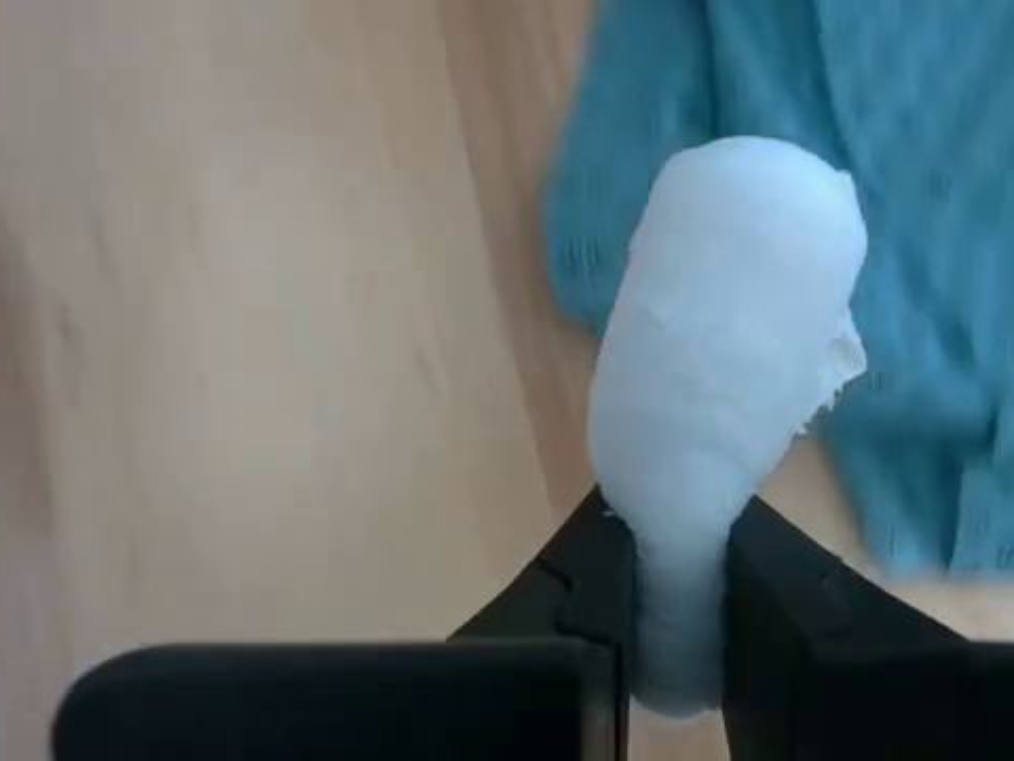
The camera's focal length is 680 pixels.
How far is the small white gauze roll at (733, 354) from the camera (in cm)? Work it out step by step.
Physical size ≈ 6.9 cm
Edge pixels: (636, 686), (794, 146)
Apparent size = √((794 − 636)² + (686 − 146)²) = 563 px
Distance from the camera = focal length × physical size ÷ apparent size = 680 × 6.9 ÷ 563 = 8.3 cm
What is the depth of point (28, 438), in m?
0.153
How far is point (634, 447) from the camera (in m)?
0.084
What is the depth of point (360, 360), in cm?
17.3
